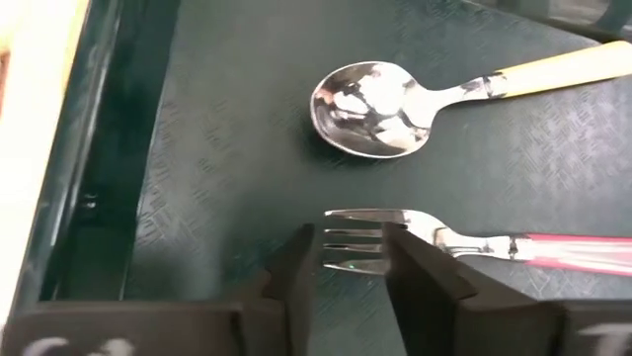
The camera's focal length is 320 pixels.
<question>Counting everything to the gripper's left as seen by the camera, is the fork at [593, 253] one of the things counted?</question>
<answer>No.</answer>
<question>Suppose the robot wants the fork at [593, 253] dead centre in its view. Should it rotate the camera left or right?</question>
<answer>Right.</answer>
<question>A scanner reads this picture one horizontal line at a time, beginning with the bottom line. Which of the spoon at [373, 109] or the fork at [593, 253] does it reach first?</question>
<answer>The fork.</answer>
